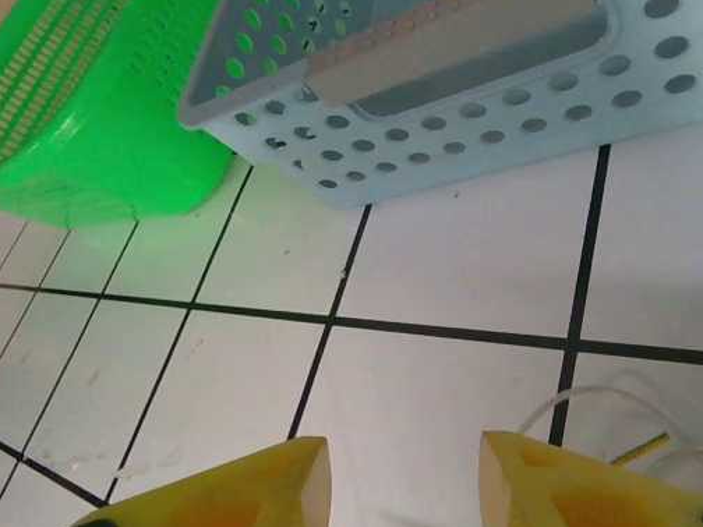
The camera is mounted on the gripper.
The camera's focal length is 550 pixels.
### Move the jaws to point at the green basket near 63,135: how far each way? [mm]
142 mm to the left, 16 mm up

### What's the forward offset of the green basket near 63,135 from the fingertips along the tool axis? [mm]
164 mm

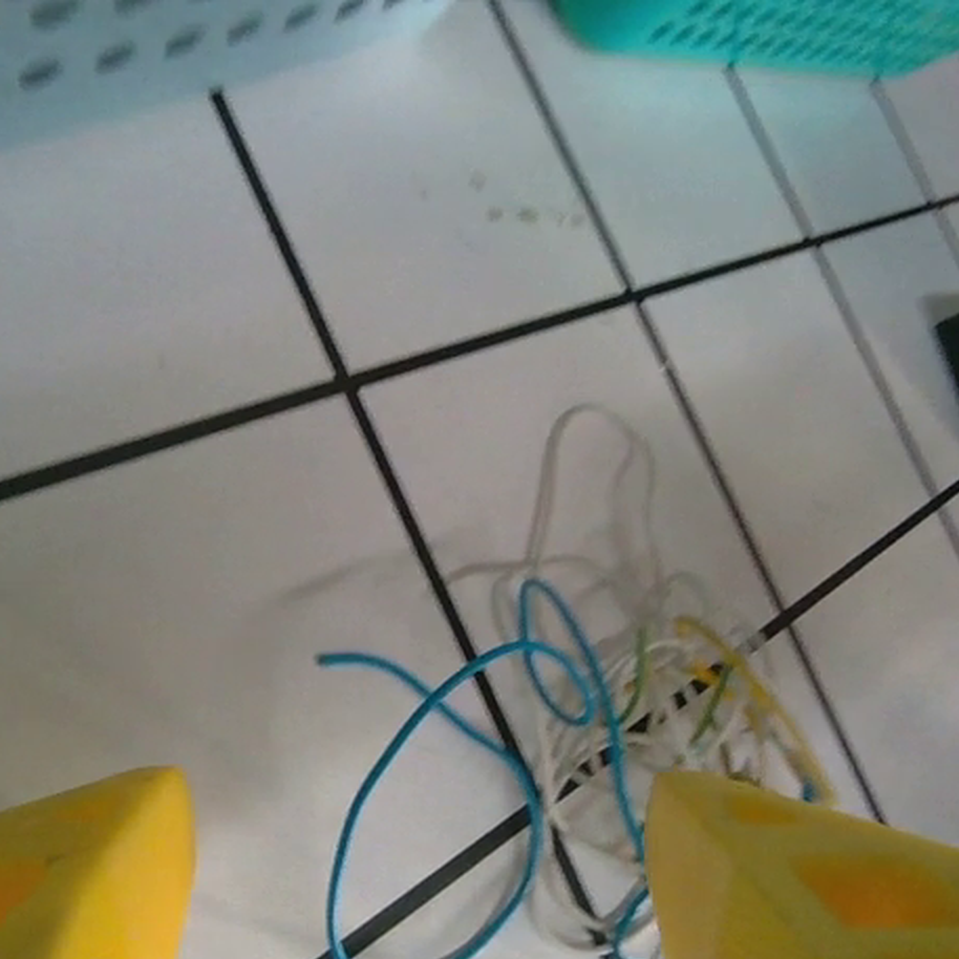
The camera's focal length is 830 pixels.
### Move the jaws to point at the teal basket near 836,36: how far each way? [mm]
143 mm to the right, 92 mm up

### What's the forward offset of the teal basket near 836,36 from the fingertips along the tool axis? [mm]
251 mm

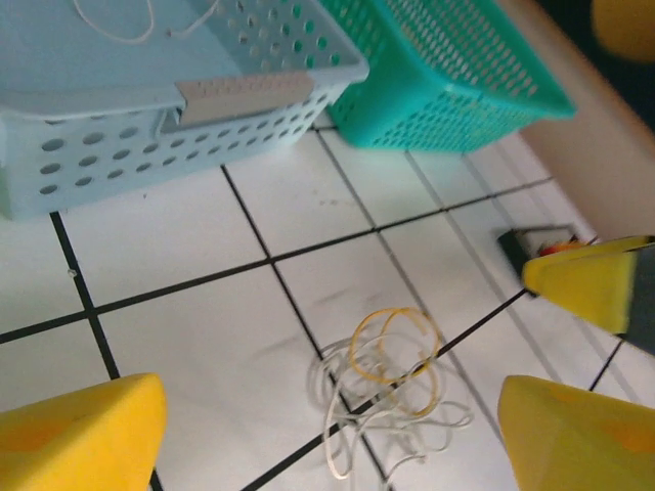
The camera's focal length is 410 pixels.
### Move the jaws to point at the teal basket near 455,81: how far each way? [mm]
81 mm to the right, 53 mm up

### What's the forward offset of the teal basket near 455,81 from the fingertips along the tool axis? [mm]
212 mm

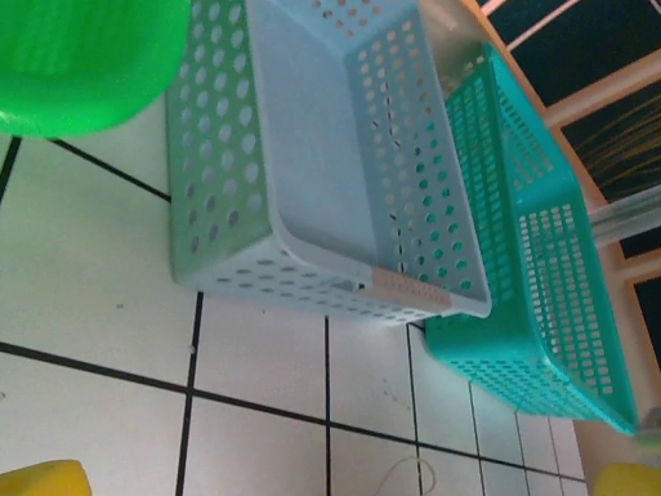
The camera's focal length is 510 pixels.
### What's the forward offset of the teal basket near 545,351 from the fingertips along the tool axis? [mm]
222 mm

